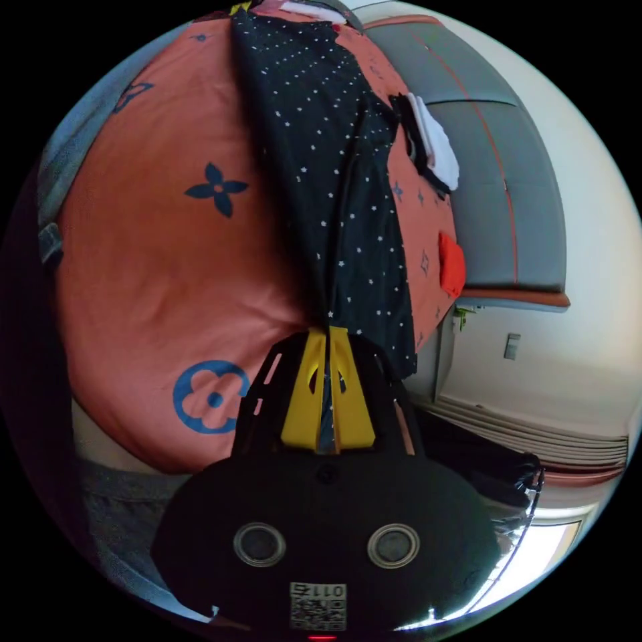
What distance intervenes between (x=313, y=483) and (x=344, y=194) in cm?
26.9

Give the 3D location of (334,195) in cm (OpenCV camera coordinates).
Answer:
(1.5, -16.6, 20.1)

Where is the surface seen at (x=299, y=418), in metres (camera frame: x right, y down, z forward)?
(-0.009, 0.034, 0.066)

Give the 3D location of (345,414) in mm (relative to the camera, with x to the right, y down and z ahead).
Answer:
(9, 33, 67)

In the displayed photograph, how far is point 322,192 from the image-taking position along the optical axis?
0.190 meters

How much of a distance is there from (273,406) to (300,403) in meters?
0.011

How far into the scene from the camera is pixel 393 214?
28.1cm

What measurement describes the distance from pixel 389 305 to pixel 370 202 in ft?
0.562

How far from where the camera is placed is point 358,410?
69mm

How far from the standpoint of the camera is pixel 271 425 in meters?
0.063

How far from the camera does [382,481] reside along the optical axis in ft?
0.135

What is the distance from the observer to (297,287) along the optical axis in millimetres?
199

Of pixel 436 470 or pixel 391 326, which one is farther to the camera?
pixel 391 326

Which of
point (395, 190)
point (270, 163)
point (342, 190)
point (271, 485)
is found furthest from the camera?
point (395, 190)

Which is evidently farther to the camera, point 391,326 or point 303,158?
point 391,326

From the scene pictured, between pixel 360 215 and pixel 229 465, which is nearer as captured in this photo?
pixel 229 465

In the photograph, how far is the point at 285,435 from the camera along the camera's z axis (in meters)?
0.060

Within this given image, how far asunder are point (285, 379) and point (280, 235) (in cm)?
15.3

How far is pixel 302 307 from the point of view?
207 millimetres

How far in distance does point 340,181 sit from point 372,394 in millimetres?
253

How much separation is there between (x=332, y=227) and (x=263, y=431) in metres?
0.219

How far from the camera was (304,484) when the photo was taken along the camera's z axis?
0.136 feet

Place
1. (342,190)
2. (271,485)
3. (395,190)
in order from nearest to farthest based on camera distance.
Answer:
(271,485) → (342,190) → (395,190)
